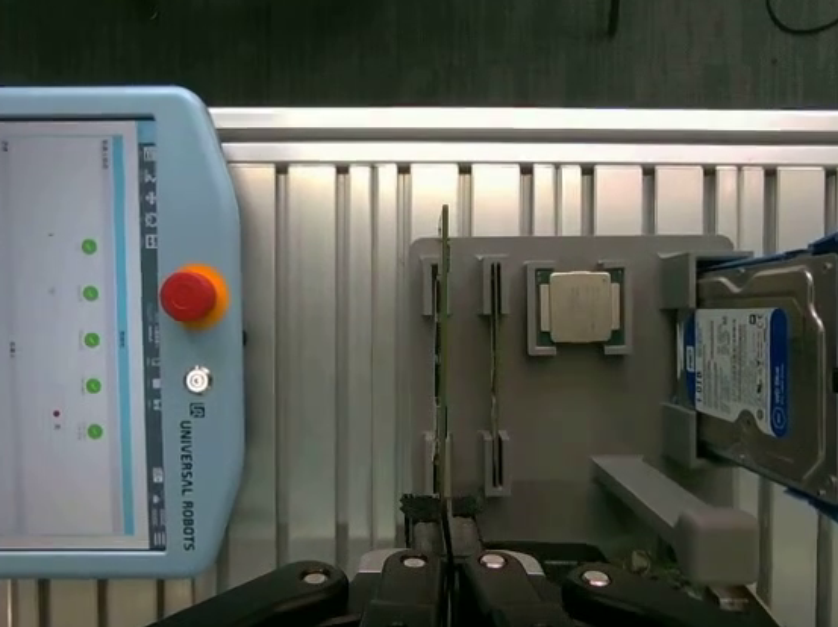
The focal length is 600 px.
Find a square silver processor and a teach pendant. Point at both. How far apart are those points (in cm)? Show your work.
Square silver processor: pixel (582, 306), depth ≈ 36.6 cm
Teach pendant: pixel (70, 329), depth ≈ 35.9 cm
Difference in the image plane ≈ 31.2 cm
Depth difference = 36.6 − 35.9 = 0.7 cm
Total distance = √(difference in the image plane² + depth difference²) = √(31.2² + 0.7²) = 31.2 cm
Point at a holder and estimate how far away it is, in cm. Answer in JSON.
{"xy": [569, 442], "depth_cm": 38.1}
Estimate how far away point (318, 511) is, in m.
0.393
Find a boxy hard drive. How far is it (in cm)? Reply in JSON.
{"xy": [758, 374], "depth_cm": 28.5}
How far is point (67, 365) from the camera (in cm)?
36.0
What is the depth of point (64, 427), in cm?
36.2
